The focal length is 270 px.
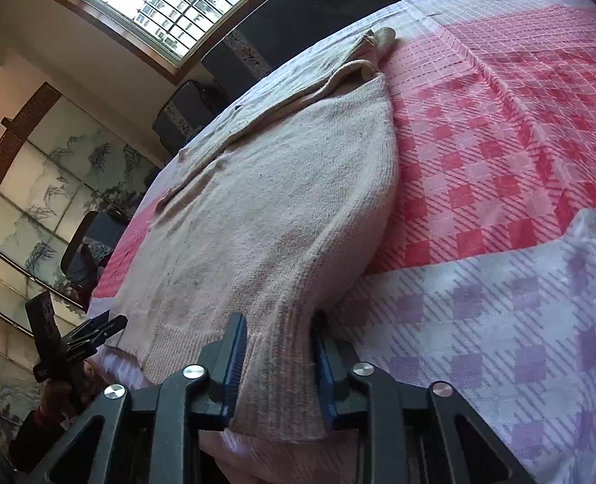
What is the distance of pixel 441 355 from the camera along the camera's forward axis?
78mm

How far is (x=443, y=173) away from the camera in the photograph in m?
0.12

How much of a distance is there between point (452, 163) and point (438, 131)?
0.03 meters

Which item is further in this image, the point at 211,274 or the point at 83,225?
the point at 83,225

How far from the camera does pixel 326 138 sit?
19.3 centimetres

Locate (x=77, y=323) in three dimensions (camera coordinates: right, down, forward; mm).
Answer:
(-1482, 543, 1297)

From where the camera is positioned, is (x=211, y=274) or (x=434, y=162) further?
(x=211, y=274)

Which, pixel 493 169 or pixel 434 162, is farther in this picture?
pixel 434 162

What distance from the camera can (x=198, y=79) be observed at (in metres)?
1.45

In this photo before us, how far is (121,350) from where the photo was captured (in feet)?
0.84

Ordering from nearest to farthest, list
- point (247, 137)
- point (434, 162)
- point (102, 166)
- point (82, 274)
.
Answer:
point (434, 162) < point (247, 137) < point (82, 274) < point (102, 166)

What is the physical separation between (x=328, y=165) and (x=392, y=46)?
8.73 inches

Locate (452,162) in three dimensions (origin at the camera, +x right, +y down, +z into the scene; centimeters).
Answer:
(8.0, -4.1, 11.8)

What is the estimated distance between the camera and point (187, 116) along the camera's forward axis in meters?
1.53

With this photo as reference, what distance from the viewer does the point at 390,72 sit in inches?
8.33

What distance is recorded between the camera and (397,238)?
0.388ft

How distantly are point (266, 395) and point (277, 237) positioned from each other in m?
0.09

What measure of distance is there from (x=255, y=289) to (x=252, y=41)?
1447 mm

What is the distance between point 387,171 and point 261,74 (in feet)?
4.69

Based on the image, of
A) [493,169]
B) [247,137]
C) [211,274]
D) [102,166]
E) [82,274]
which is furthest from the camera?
[102,166]

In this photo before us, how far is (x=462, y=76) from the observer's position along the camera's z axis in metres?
0.14

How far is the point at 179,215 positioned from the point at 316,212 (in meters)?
0.25

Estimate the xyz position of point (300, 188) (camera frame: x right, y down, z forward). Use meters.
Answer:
(0.002, -0.034, 0.172)
